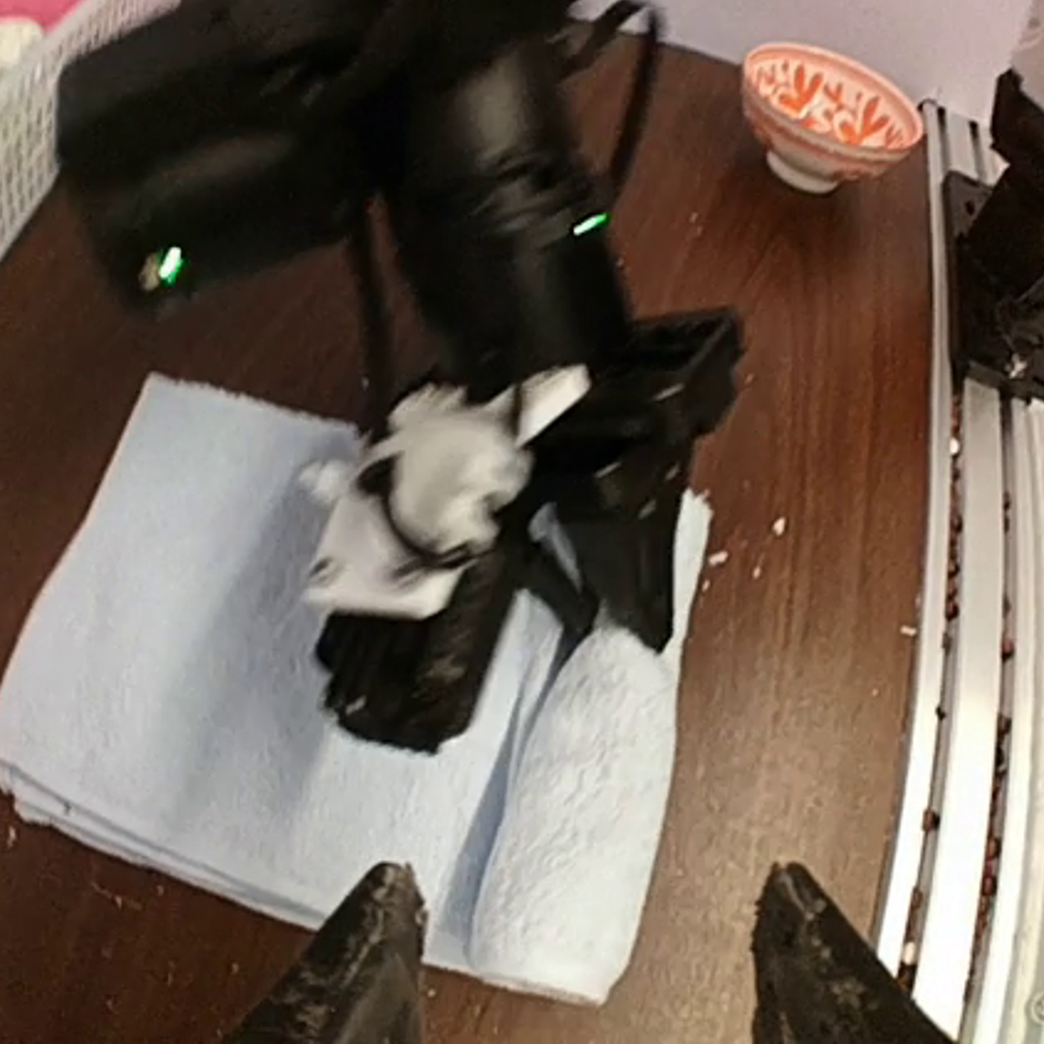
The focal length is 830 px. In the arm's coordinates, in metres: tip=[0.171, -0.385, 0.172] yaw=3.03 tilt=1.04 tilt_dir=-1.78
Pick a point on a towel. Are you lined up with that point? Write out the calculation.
Towel: at (157, 728)
Spot straight below the gripper: (500, 948)
Offset right in the image ≈ -0.115 m
Offset up in the image ≈ 0.059 m
Image right, in the arm's axes = (cos(yaw), sin(yaw)) = (cos(3.03), sin(3.03)) = (-0.994, 0.111)
Image up, in the arm's axes = (-sin(yaw), cos(yaw)) = (-0.111, -0.994)
Move = offset right × image right + offset up × image up = -0.115 × (-0.994, 0.111) + 0.059 × (-0.111, -0.994) = (0.108, -0.071) m
Goal = tip + move = (0.171, -0.385) + (0.108, -0.071) = (0.279, -0.456) m
Length of the move = √(0.108² + (-0.071)²) = 0.129 m
Lined up (within 0.02 m)? 0.129 ≥ 0.02, so no
